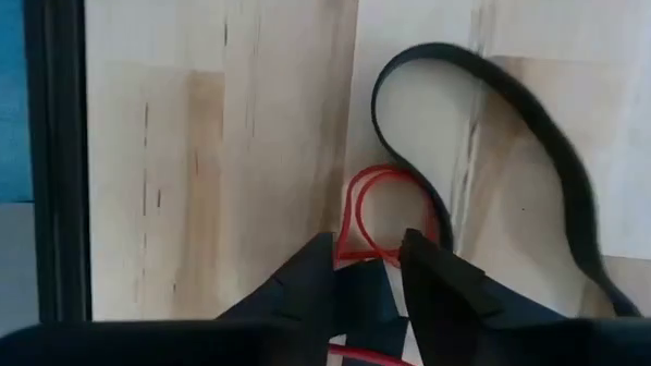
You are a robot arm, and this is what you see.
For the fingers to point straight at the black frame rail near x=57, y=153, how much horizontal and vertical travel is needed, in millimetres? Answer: 114 mm to the left and 21 mm up
